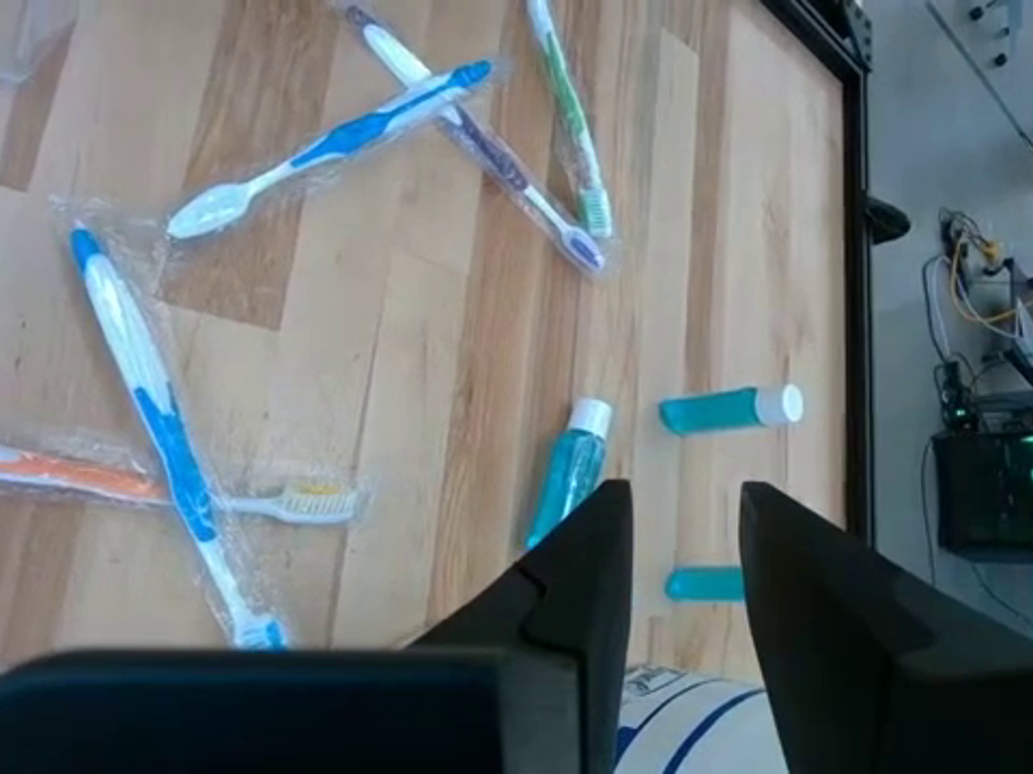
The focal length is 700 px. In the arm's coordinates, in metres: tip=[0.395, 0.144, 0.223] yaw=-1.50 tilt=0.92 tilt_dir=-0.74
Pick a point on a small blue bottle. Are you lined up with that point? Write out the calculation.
Small blue bottle: at (756, 407)
Going straight down, the gripper lands at: (234, 529)
Gap right in the picture ≈ 0.256 m
Gap up in the picture ≈ 0.076 m
Picture right, in the arm's axes = (cos(yaw), sin(yaw)) = (cos(-1.50), sin(-1.50)) = (0.071, -0.997)
Picture up, in the arm's axes = (-sin(yaw), cos(yaw)) = (0.997, 0.071)
Move = gap right · picture right + gap up · picture up = 0.256 · (0.071, -0.997) + 0.076 · (0.997, 0.071) = (0.094, -0.250) m
Goal = tip + move = (0.395, 0.144) + (0.094, -0.250) = (0.489, -0.106) m
Distance to move = √(0.094² + (-0.250)²) = 0.267 m
Lined up (within 0.02 m)? 0.267 ≥ 0.02, so no
